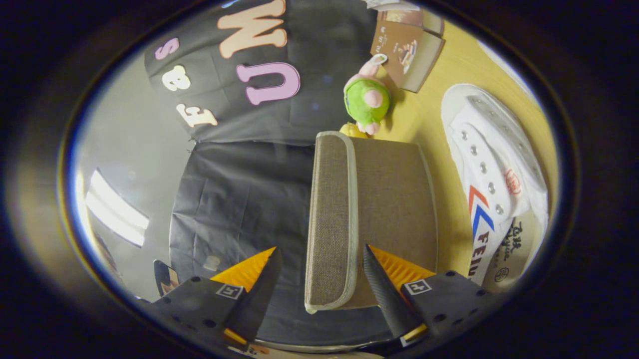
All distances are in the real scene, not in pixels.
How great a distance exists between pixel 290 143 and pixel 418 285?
114.1 centimetres

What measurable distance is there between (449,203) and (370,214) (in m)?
0.118

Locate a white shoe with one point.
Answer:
[491,184]

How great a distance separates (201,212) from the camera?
861 mm

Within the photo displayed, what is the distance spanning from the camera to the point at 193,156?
1.074 metres

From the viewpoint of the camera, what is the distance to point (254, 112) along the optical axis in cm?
84.0

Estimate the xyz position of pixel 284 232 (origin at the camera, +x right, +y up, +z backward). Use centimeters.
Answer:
(-20.9, -28.2, -82.4)

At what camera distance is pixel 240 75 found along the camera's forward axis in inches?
22.04

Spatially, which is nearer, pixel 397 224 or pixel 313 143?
pixel 397 224

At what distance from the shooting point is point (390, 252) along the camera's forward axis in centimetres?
15.9

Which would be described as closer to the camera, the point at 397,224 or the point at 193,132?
the point at 397,224

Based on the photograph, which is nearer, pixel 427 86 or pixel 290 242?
pixel 427 86

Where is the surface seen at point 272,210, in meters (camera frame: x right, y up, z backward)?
(-0.286, -0.158, -0.876)

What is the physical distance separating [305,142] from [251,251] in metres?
0.851

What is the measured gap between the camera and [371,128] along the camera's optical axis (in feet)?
1.163

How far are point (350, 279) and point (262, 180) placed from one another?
92.5 cm

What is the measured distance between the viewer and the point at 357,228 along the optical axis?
165 mm

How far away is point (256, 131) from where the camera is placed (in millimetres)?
1007

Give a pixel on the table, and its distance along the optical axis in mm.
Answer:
[429,114], 200 mm
